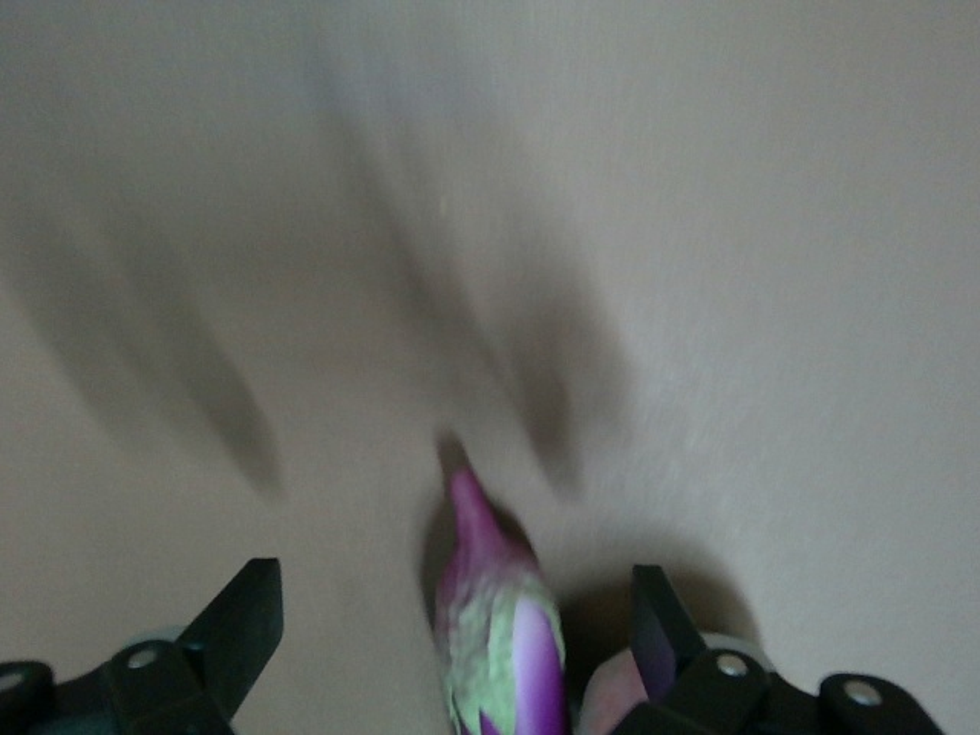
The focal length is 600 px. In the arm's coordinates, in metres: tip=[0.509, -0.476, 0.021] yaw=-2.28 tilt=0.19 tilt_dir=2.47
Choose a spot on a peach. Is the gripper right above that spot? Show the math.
Peach: pixel (611, 697)
Going straight down, the gripper lands at: (458, 582)
Error right in the image ≈ 0.044 m
Error up in the image ≈ -0.032 m
Image right, in the arm's axes = (cos(yaw), sin(yaw)) = (cos(-2.28), sin(-2.28)) = (-0.651, -0.759)
Image up, in the arm's axes = (-sin(yaw), cos(yaw)) = (0.759, -0.651)
Move = error right · image right + error up · image up = 0.044 · (-0.651, -0.759) + (-0.032) · (0.759, -0.651) = (-0.053, -0.013) m
Goal = tip + move = (0.509, -0.476) + (-0.053, -0.013) = (0.456, -0.489) m
Distance to move = √((-0.053)² + (-0.013)²) = 0.055 m
Lined up (within 0.02 m)? 0.055 ≥ 0.02, so no
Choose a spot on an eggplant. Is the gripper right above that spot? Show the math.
Eggplant: pixel (498, 614)
Going straight down, the gripper lands at: (458, 582)
Error right in the image ≈ 0.011 m
Error up in the image ≈ -0.005 m
Image right, in the arm's axes = (cos(yaw), sin(yaw)) = (cos(-2.28), sin(-2.28)) = (-0.651, -0.759)
Image up, in the arm's axes = (-sin(yaw), cos(yaw)) = (0.759, -0.651)
Move = error right · image right + error up · image up = 0.011 · (-0.651, -0.759) + (-0.005) · (0.759, -0.651) = (-0.011, -0.005) m
Goal = tip + move = (0.509, -0.476) + (-0.011, -0.005) = (0.498, -0.481) m
Distance to move = √((-0.011)² + (-0.005)²) = 0.012 m
Lined up (within 0.02 m)? 0.012 < 0.02, so yes
